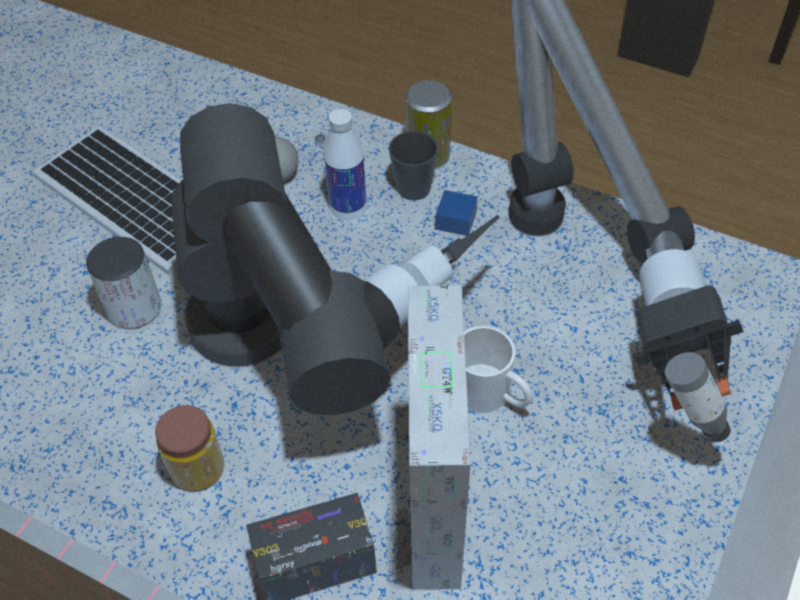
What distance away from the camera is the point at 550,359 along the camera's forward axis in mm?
1283

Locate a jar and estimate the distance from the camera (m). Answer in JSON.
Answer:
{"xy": [189, 447], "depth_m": 1.106}

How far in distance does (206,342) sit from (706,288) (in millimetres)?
621

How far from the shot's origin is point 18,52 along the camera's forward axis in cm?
168.1

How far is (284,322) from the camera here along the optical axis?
1.069m

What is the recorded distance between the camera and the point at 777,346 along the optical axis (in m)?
1.288

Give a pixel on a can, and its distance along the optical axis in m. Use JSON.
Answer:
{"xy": [124, 281], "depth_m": 1.247}

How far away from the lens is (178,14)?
2792 millimetres

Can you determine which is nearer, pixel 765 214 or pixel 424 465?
pixel 424 465

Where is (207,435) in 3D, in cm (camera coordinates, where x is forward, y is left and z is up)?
(111.9, 21.7, -15.3)

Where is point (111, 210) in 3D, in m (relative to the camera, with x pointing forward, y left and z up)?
(1.435, 0.417, 0.130)

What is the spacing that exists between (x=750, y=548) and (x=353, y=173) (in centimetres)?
72.4

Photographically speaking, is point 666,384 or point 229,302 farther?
point 229,302

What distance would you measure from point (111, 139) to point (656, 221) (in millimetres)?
825

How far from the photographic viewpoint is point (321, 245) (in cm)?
140.8

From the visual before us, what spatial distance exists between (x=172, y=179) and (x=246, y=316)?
0.327 m

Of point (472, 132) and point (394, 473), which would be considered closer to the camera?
point (394, 473)

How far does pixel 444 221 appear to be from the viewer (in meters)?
1.402

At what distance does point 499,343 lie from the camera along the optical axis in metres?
1.225
